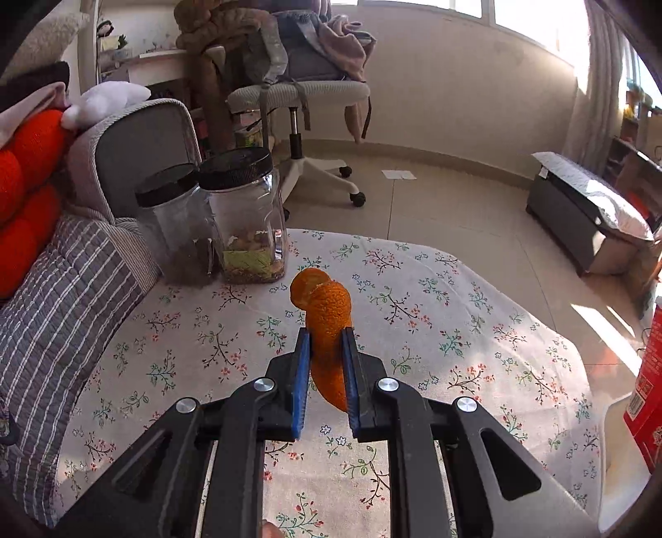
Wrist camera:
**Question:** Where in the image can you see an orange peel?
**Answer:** (x=328, y=331)

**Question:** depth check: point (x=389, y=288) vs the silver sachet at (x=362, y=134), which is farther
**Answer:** There isn't a silver sachet in this view.

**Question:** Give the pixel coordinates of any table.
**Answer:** (x=455, y=331)

